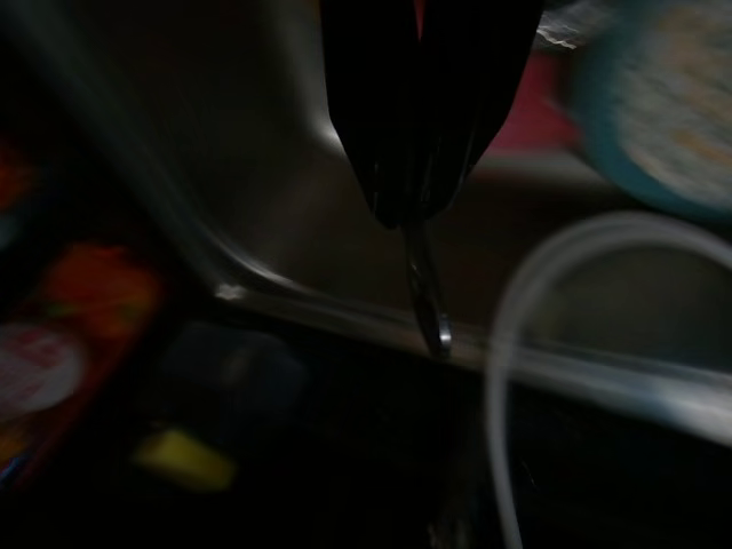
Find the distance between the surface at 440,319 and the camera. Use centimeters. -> It's roughly 10.5 centimeters from the lens.
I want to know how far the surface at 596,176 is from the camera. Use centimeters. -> The depth is 33.6 centimeters.
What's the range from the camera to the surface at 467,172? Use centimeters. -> Approximately 8.5 centimeters.
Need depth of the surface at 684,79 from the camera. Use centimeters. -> It's 22.9 centimeters away.
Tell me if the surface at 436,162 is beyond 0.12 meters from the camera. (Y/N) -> N
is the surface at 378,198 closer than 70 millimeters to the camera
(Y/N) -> N
